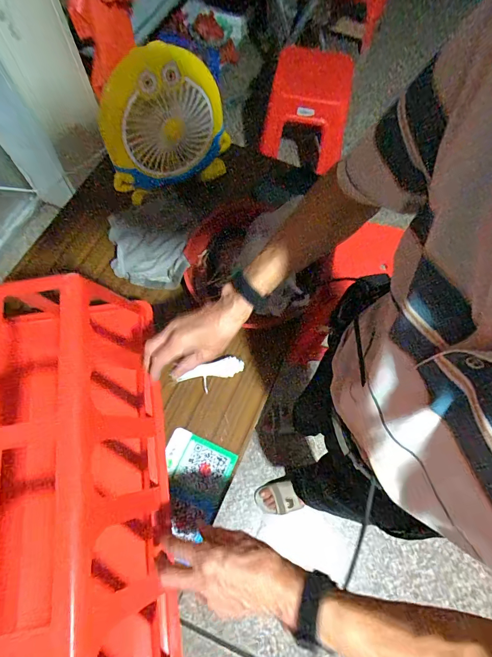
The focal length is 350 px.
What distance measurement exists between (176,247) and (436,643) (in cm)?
67.1

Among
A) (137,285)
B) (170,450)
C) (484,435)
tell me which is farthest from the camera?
(137,285)

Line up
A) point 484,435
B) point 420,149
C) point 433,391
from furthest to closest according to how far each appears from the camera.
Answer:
point 420,149 → point 433,391 → point 484,435

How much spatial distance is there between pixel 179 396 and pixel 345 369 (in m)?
0.33

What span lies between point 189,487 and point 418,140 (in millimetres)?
567

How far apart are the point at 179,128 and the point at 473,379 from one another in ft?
2.28

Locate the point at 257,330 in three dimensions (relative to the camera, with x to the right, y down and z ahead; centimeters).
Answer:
(2.1, 0.3, 64.9)

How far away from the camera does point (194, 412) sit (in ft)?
2.08

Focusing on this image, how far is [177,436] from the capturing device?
2.016 ft

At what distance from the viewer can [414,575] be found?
117.2 cm

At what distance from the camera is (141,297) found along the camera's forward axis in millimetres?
718

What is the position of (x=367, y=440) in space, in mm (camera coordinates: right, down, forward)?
(118, 108, 340)

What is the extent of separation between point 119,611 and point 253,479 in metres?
0.80

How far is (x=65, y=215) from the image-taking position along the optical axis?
747 mm

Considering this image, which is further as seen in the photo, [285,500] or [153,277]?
[285,500]

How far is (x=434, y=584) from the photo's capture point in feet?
3.82

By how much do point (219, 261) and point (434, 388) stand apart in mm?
556

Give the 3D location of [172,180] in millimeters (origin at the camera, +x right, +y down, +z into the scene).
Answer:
(-164, -332, 783)

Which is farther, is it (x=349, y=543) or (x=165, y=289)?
(x=349, y=543)

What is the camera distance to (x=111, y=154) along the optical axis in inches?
27.09

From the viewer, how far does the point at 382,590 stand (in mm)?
1161

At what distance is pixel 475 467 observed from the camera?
243 millimetres

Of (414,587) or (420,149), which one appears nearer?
(420,149)
